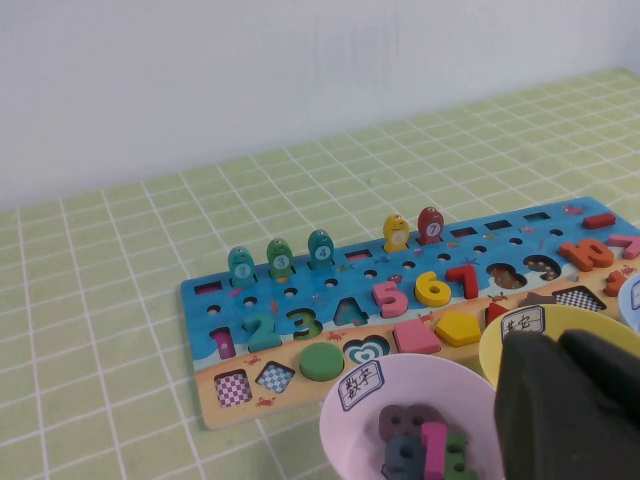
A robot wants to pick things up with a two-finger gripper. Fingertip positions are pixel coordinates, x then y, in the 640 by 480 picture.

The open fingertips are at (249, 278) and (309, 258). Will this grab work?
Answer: No

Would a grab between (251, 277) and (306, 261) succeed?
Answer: No

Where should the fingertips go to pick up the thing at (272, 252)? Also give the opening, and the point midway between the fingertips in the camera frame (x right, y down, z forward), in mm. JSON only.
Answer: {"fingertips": [[262, 270], [300, 265]], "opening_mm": 36, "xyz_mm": [-38, 20, 577]}

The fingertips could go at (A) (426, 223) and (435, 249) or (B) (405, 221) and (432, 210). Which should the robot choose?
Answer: A

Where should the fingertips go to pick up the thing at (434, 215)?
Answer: [[408, 226], [441, 248]]

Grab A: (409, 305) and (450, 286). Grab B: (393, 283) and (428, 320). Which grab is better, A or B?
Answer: A

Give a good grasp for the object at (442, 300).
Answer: [[413, 274], [448, 318]]

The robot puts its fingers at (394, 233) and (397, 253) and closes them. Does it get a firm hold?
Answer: Yes

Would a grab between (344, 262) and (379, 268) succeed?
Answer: No

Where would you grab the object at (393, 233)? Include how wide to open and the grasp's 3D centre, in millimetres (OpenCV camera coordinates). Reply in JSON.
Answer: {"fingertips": [[379, 240], [413, 244]], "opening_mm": 35, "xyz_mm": [74, -5, 602]}

